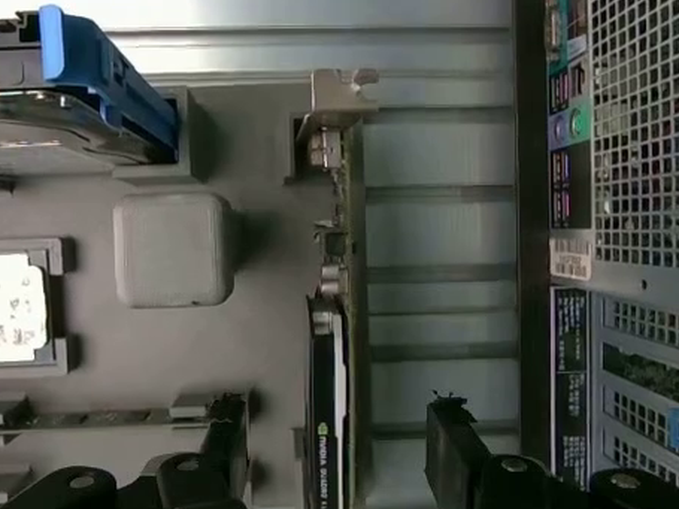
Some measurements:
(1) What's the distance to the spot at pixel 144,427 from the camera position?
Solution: The camera is 25.9 cm from the spot at pixel 144,427.
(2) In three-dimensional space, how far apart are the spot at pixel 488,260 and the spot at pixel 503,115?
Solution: roughly 7.3 cm
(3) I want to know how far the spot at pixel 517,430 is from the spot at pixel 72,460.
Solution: Approximately 22.2 cm.
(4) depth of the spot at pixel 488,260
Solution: It's 30.0 cm away.
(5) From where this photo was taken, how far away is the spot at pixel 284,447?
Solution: 29.1 cm from the camera.
